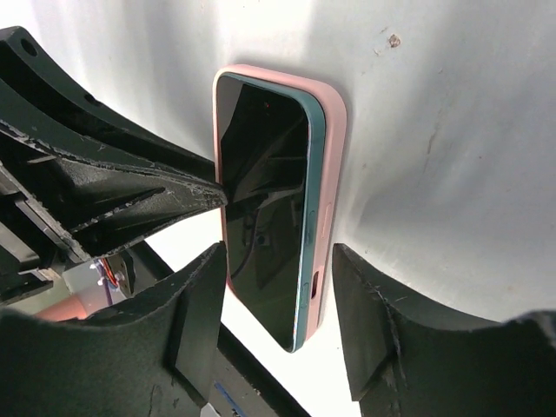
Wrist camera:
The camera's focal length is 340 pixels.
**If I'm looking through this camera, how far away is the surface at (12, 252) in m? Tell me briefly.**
That's 0.159m.

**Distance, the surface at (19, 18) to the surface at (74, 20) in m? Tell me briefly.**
They're about 0.157m apart.

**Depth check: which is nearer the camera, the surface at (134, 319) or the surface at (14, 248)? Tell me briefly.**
The surface at (134, 319) is nearer the lens.

